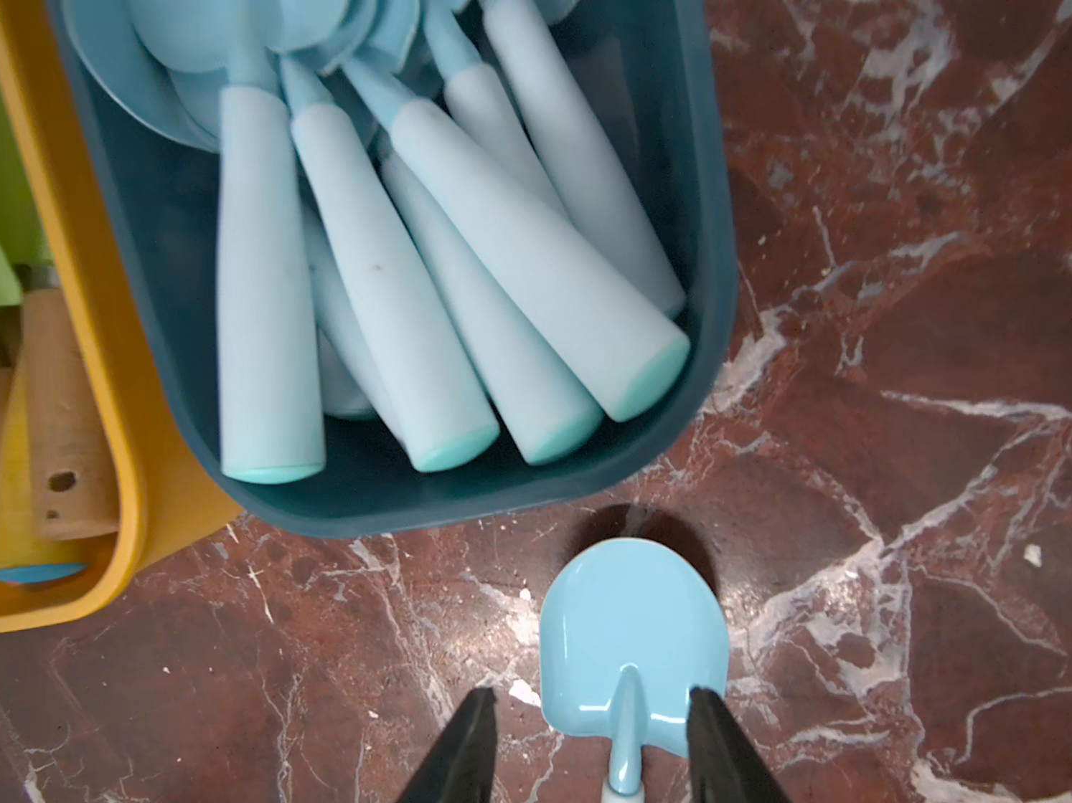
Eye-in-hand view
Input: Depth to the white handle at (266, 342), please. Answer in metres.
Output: About 0.135 metres
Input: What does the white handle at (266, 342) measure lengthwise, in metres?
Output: About 0.105 metres
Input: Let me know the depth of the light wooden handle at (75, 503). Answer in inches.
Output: About 6.1 inches
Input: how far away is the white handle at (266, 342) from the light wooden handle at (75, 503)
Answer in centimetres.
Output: About 9.1 centimetres
